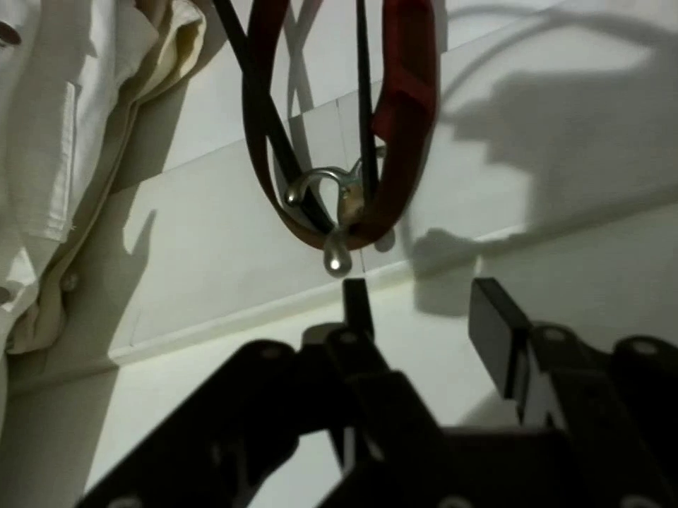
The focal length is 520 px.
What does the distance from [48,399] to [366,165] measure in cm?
26.2

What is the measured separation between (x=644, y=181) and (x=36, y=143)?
33.3 cm

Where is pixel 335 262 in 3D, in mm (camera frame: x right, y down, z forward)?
(-2, 3, 215)

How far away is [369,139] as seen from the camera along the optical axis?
0.27m

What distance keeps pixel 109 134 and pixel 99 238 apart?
0.269 ft

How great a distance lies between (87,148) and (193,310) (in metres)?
0.13

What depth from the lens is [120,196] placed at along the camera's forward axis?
1.257 ft

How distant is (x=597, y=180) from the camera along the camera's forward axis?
25.3 centimetres

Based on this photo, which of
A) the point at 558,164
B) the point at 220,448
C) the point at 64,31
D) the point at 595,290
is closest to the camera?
the point at 220,448

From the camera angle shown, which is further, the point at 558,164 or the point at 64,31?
the point at 64,31

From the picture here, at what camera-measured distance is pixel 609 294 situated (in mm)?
236

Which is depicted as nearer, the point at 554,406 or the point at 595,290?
the point at 554,406

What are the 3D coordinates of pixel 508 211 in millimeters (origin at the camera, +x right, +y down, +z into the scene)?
(85, -21, 263)

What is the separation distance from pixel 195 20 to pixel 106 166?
0.15 meters

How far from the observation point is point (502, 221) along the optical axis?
26.2cm

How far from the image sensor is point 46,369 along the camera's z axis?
33.6 cm

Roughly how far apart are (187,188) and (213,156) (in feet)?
0.10

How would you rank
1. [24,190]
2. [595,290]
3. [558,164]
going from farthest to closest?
[24,190] > [558,164] > [595,290]

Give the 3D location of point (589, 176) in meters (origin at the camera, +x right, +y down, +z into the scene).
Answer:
(0.121, -0.038, 0.255)

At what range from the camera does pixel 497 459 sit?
3.47 inches

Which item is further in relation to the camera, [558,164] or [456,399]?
[558,164]

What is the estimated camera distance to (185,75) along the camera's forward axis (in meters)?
0.46

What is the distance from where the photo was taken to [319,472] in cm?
25.4
